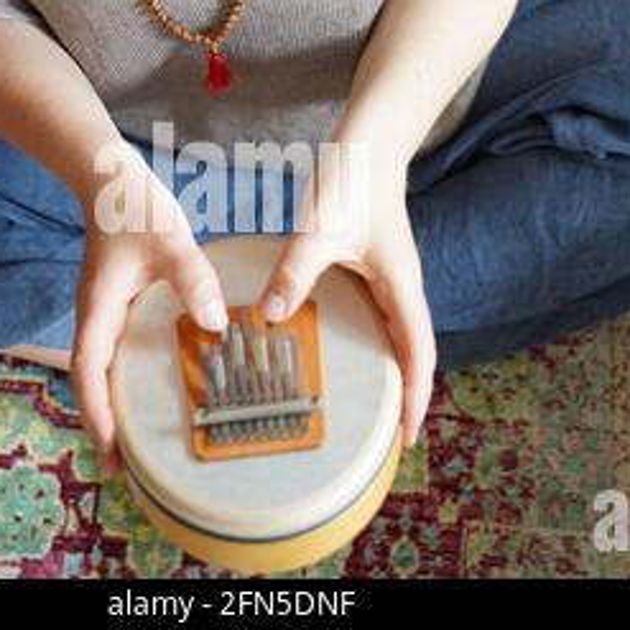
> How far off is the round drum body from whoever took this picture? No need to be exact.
1123 mm
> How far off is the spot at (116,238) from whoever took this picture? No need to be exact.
1152 mm
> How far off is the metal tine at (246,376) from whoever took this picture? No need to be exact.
1130 mm
